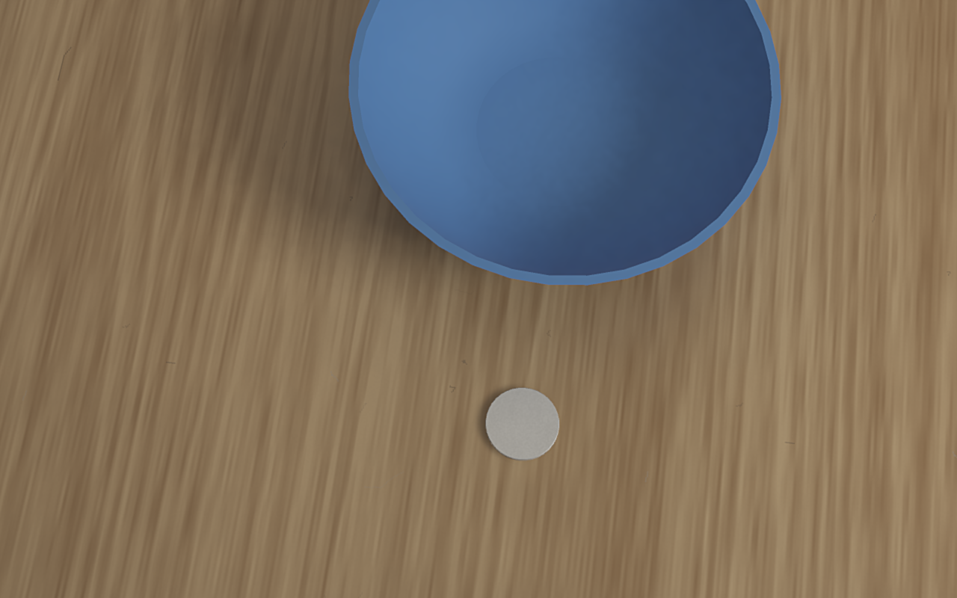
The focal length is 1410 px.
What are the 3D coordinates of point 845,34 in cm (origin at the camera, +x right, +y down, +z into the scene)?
(13.0, -9.4, 49.9)

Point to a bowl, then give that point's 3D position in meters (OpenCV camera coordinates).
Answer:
[565, 126], at (0.030, -0.059, 0.483)

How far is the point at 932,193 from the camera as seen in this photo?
1.577 ft

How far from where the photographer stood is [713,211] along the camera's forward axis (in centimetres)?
44.2

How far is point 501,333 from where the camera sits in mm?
465

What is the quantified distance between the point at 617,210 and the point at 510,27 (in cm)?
7.6

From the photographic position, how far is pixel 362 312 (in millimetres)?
466

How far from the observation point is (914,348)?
0.464 meters

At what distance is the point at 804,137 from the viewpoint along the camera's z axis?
0.487m

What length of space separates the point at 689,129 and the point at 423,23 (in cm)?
9.7

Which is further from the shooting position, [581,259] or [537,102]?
[537,102]

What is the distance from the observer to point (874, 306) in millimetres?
468

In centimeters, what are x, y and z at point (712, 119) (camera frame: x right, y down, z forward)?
(7.8, -6.0, 47.1)

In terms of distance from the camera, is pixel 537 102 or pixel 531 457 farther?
pixel 537 102

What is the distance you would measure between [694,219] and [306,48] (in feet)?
0.497

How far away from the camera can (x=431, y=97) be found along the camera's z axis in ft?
1.572

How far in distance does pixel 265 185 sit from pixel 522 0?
0.110 metres

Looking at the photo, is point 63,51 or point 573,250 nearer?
point 573,250
